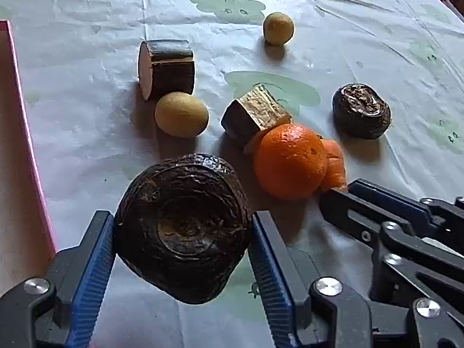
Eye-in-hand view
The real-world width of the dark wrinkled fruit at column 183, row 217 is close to 44 mm.
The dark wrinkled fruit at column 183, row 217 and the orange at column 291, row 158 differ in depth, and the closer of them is the dark wrinkled fruit.
